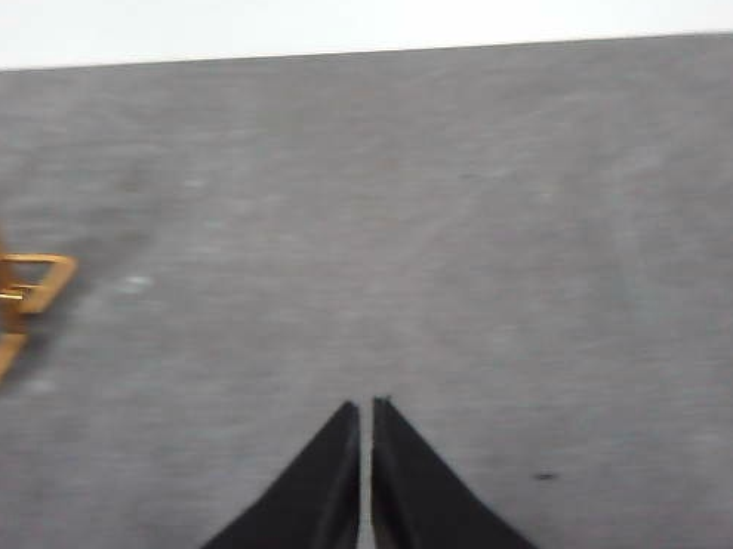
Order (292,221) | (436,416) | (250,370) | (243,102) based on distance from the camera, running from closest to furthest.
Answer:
(436,416) < (250,370) < (292,221) < (243,102)

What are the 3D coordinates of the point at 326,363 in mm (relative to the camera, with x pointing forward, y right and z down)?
(301, -18, 40)

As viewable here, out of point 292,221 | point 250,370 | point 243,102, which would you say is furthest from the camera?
point 243,102

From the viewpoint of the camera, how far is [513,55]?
2.129ft

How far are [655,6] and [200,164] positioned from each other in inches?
17.39

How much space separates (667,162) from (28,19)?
0.577m

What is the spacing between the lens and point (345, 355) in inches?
11.96

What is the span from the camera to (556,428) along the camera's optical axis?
0.264m

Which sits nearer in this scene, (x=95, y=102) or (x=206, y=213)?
(x=206, y=213)

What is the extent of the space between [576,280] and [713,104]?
0.893ft

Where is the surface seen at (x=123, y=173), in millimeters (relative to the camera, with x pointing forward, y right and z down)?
(477, -174, -72)

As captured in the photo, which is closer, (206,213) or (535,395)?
(535,395)

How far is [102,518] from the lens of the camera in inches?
9.52

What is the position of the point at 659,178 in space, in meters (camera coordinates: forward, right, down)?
(0.421, 0.184, -0.061)

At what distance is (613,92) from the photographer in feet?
1.806

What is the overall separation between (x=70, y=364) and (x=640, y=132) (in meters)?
0.401

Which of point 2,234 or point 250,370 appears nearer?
point 250,370

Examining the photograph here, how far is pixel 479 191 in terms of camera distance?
1.385 ft

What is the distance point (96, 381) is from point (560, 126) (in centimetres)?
36.5

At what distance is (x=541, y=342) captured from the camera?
304 mm

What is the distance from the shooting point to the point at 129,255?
0.386 m

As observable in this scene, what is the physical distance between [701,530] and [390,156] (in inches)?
12.35

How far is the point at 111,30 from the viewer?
2.112ft
